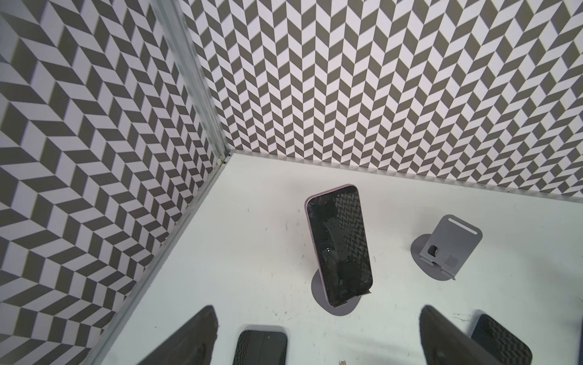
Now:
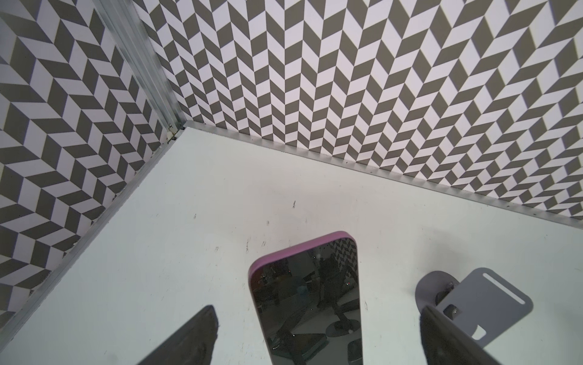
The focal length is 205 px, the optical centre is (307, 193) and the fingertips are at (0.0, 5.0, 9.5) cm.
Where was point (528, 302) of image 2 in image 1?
[479, 232]
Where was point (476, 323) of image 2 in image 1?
[449, 254]
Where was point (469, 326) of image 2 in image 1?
[445, 257]
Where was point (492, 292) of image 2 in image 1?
[455, 230]
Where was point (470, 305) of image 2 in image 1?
[444, 243]
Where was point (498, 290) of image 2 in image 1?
[459, 227]
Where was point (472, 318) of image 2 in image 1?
[447, 251]
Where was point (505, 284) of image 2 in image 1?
[463, 223]
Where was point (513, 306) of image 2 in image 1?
[470, 237]
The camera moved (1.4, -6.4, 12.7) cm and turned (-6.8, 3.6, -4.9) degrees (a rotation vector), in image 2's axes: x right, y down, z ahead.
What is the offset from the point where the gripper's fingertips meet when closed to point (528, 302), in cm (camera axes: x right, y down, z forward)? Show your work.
In image 1: (479, 232)
Lens distortion: small
Without the rotation = (479, 232) rotated by (6.8, -3.6, 4.9) degrees = (453, 219)
Disparity in y = 219 - 302 = -83 px
Pixels from centre = 219 - 193 = 26 px
Depth = (focal length * move down - pixels from centre * move ahead) / disparity = (205 * (-6.4) - 26 * 12.7) / (-83) = (-1312 - 330.2) / (-83) = -1642.2 / (-83) = 19.8 cm
Right of the camera ~ 21.5 cm
Down from the camera ~ 9.9 cm
From the fingertips = (right, down, depth) - fingertips = (21.5, 9.9, 19.8) - (0.0, 5.0, 9.5) = (21.5, 4.9, 10.3) cm
Is that point where the fingertips would close? no
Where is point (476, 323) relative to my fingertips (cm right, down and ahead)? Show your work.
In image 1: (449, 254)
Lens distortion: small
Without the rotation = (449, 254) rotated by (6.8, -3.6, 4.9) degrees = (423, 237)
Disparity in y = 237 - 323 = -86 px
Pixels from centre = 237 - 193 = 44 px
Depth = (focal length * move down - pixels from centre * move ahead) / disparity = (205 * (-6.4) - 44 * 12.7) / (-86) = (-1312 - 558.8) / (-86) = -1870.8 / (-86) = 21.8 cm
Right of the camera ~ 18.0 cm
Down from the camera ~ 13.0 cm
From the fingertips = (right, down, depth) - fingertips = (18.0, 13.0, 21.8) - (0.0, 5.0, 9.5) = (18.0, 8.0, 12.3) cm
Is that point where the fingertips would close? no
